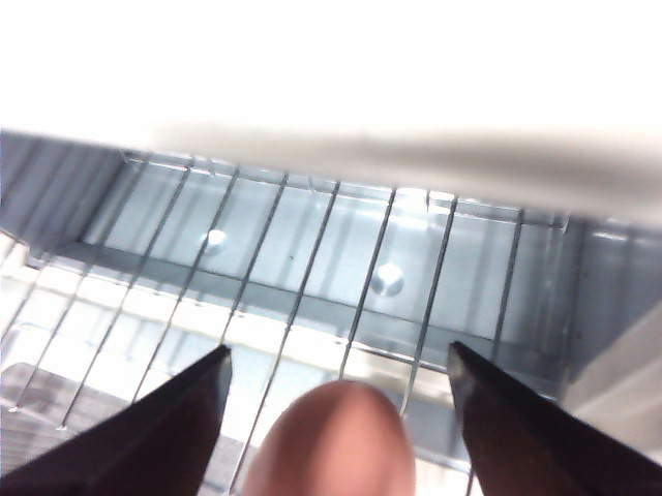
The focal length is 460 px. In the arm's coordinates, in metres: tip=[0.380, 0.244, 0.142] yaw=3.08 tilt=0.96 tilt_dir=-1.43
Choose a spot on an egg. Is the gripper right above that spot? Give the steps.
Egg: at (331, 445)
Spot straight below the gripper: (365, 386)
Offset right in the image: about -0.008 m
Offset up in the image: about -0.019 m
Image right, in the arm's axes = (cos(yaw), sin(yaw)) = (cos(3.08), sin(3.08)) = (-0.998, 0.062)
Image up, in the arm's axes = (-sin(yaw), cos(yaw)) = (-0.062, -0.998)
Move = offset right * image right + offset up * image up = -0.008 * (-0.998, 0.062) + (-0.019) * (-0.062, -0.998) = (0.009, 0.018) m
Goal = tip + move = (0.380, 0.244) + (0.009, 0.018) = (0.389, 0.262) m
Length of the move = sqrt(0.009^2 + 0.018^2) = 0.02012 m
Lined up (within 0.02 m)? 0.02012 >= 0.02, so no
